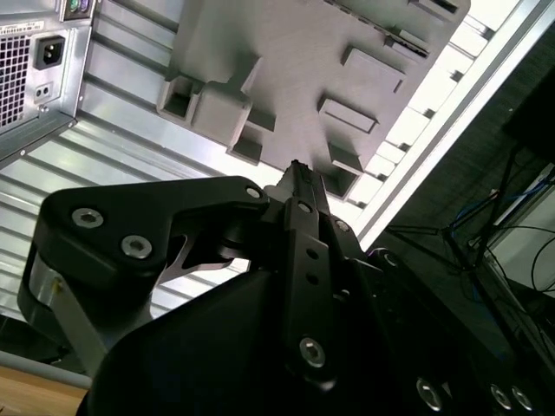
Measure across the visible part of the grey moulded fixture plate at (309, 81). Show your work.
Actual size ~ 21.7 cm
Edges: (182, 14), (409, 100)
Apparent size = sqrt((409 - 182)**2 + (100 - 14)**2) = 243 px
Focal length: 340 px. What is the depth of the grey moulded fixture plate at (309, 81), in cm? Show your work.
Depth = focal length * actual size / apparent size = 340 * 21.7 / 243 = 30.4 cm
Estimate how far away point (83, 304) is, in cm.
7.0
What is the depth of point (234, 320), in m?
0.071
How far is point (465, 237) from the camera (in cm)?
137.1
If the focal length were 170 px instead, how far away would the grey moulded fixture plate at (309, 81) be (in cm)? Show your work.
Depth = focal length * actual size / apparent size = 170 * 21.7 / 243 = 15.2 cm
